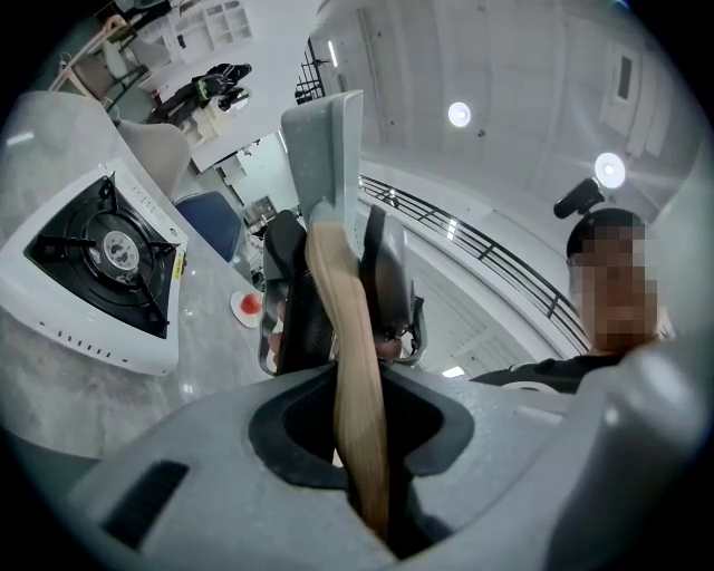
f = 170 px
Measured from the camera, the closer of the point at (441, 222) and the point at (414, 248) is the point at (414, 248).
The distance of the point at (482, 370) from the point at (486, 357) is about 0.45 meters.
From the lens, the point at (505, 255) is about 1.96 meters away.
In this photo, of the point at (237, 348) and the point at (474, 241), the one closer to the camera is the point at (237, 348).
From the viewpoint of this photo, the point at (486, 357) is 2.16 meters away.
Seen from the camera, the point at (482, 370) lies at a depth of 2.37 meters.
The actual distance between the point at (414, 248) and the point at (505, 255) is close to 1.41 meters.
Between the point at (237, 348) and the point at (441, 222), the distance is 3.06 meters.
